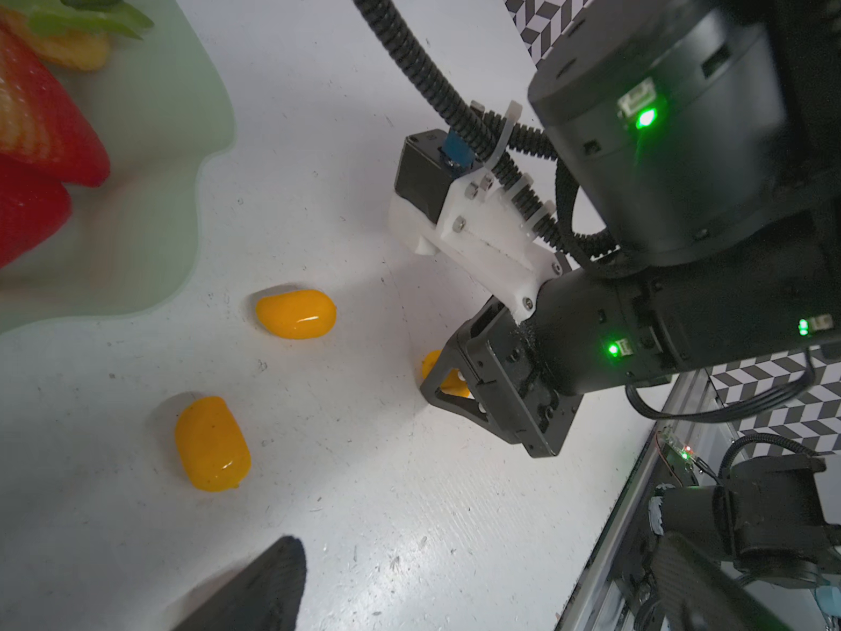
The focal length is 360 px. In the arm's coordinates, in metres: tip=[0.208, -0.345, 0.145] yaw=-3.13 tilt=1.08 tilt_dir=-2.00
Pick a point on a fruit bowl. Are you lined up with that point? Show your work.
Fruit bowl: at (116, 261)
Where the gripper would land if lowered straight down: (310, 535)
Error right in the picture ≈ -0.099 m
Error up in the picture ≈ 0.086 m
Picture right, in the arm's axes = (cos(yaw), sin(yaw)) = (cos(-3.13), sin(-3.13)) = (-1.000, -0.012)
Picture up, in the arm's axes = (-sin(yaw), cos(yaw)) = (0.012, -1.000)
Move = error right * picture right + error up * picture up = -0.099 * (-1.000, -0.012) + 0.086 * (0.012, -1.000) = (0.100, -0.085) m
Target = tip + move = (0.208, -0.345) + (0.100, -0.085) = (0.308, -0.430) m
Length of the move = sqrt(0.100^2 + (-0.085)^2) = 0.131 m
Lined up (within 0.02 m)? 0.131 >= 0.02, so no
